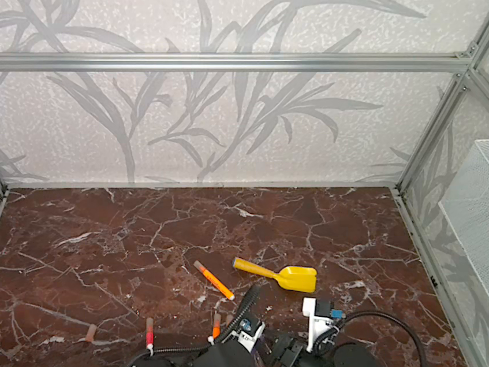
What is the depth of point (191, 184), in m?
1.271
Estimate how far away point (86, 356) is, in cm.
91.6
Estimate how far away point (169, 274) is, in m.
1.048
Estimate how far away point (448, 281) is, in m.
1.092
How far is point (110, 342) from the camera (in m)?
0.935
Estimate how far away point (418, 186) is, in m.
1.228
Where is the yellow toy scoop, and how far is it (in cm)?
(295, 278), 103.5 cm
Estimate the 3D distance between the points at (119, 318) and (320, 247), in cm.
54.3
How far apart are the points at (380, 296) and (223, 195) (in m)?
0.483
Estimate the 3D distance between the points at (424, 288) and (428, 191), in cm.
30.6
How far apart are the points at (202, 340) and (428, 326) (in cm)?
51.6
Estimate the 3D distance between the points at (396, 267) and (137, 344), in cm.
66.8
